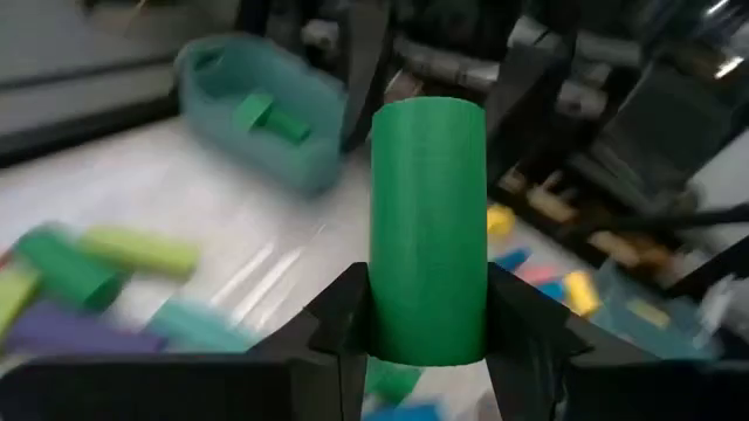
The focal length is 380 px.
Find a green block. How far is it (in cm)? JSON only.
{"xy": [136, 249], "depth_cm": 27.4}
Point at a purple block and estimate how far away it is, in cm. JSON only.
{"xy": [50, 331], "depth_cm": 21.5}
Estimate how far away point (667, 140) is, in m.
1.33
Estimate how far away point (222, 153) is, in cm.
41.6
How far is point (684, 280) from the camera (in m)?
0.56
